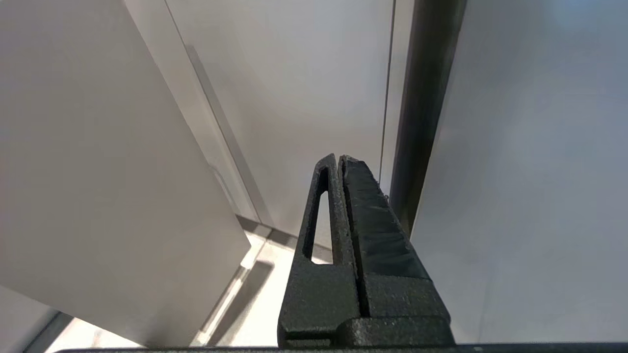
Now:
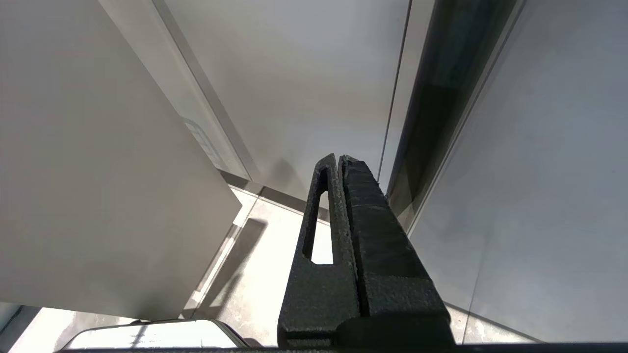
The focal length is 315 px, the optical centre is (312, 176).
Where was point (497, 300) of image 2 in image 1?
[493, 332]
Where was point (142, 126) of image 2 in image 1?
[174, 163]
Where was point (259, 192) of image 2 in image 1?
[267, 235]
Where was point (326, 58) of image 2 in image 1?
[329, 107]
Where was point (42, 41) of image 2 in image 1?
[115, 93]
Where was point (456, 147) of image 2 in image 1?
[431, 170]
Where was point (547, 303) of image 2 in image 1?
[537, 328]
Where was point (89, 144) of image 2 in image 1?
[132, 174]
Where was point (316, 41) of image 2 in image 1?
[322, 95]
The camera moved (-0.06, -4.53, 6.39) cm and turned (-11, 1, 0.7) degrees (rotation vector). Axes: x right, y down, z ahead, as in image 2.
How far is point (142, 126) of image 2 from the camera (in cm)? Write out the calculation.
In image 1: (174, 163)
Lens distortion: small
With the camera's turn undone = (174, 163) rotated by (11, -1, -0.7) degrees = (163, 103)
Disparity in y = 103 - 126 = -23 px
Pixels from centre = 103 - 176 = -73 px
Depth = (focal length * move down - pixels from centre * move ahead) / disparity = (315 * (-4.53) - (-73) * 6.39) / (-23) = (-1426.95 - (-466.47)) / (-23) = -960.48 / (-23) = 41.8 cm
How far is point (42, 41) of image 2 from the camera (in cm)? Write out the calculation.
In image 1: (115, 93)
Lens distortion: small
With the camera's turn undone = (115, 93) rotated by (11, -1, -0.7) degrees = (91, 25)
Disparity in x = 91 - 42 = 49 px
Pixels from centre = 91 - 312 = -221 px
Depth = (focal length * move right - pixels from centre * move ahead) / disparity = (315 * (-0.06) - (-221) * 6.39) / 49 = (-18.9 - (-1412.19)) / 49 = 1393.29 / 49 = 28.4 cm
